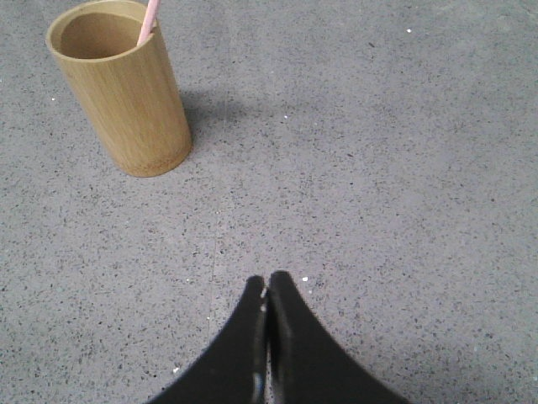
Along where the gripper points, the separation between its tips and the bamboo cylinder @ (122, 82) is 20cm.
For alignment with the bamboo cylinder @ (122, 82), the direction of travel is left.
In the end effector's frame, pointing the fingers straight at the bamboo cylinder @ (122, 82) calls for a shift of 11cm to the left and 4cm up.
